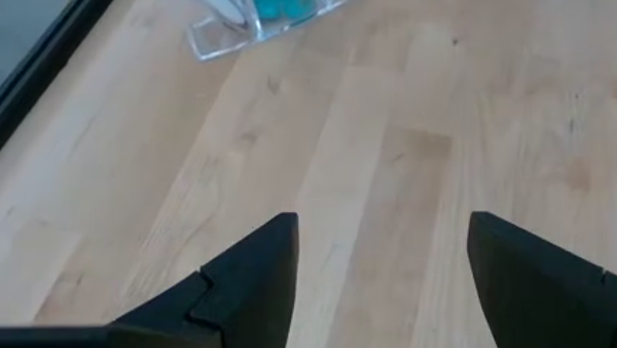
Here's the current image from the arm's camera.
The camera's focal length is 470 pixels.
The 3D distance between the spot at (29,41) and the spot at (303,130) comes to 1.86 metres.
In the comparison between the spot at (81,142) and the spot at (29,41), the closer to the camera is the spot at (81,142).
Measured point to point, the spot at (176,117) and the spot at (46,181) are 0.11 metres apart.
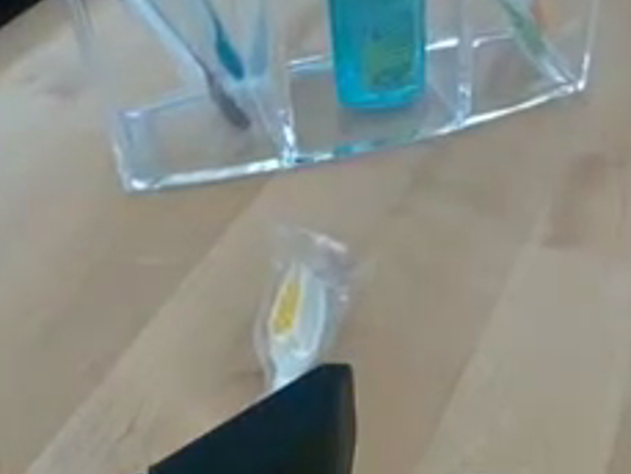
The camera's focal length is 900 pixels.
The 3D distance between the spot at (447,359) and the spot at (210,312) comes to 0.07 metres.
In the comparison between the spot at (210,359) and the spot at (4,28), the closer to the camera is the spot at (210,359).
Measured point to point, the spot at (174,326) and the spot at (4,28) are 0.20 metres apart.
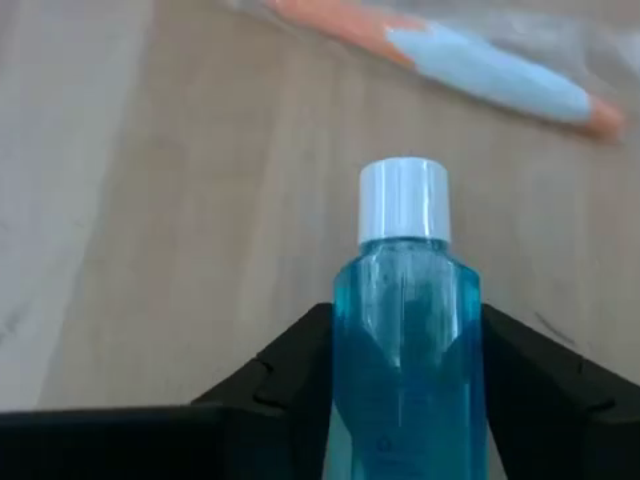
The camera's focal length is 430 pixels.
The 3D distance between the spot at (138,374) and the spot at (431,362) comes to 0.08 metres.
In the comparison between the spot at (530,80) and the spot at (431,362), the closer to the camera is the spot at (431,362).
Measured point to point, the spot at (100,104) and the spot at (314,44) are 0.07 metres apart.
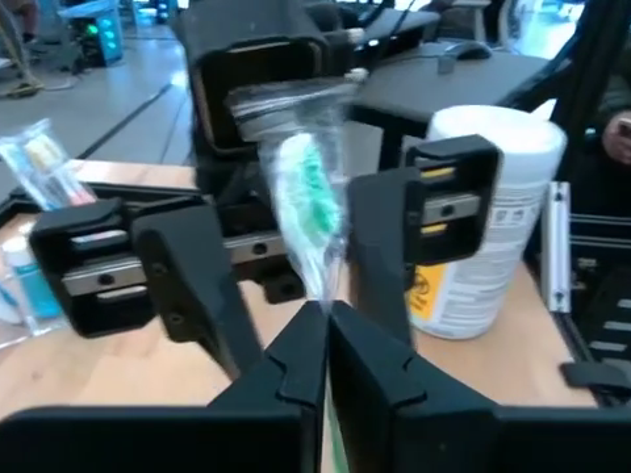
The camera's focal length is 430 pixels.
The 3D distance between the spot at (623,339) and the spot at (109,402) comes to 0.69 metres.
In the comparison between the spot at (109,402) and the spot at (153,327), the closer to the camera is the spot at (109,402).
Measured point to point, the spot at (267,266) and the spot at (529,386) are 0.34 metres apart.
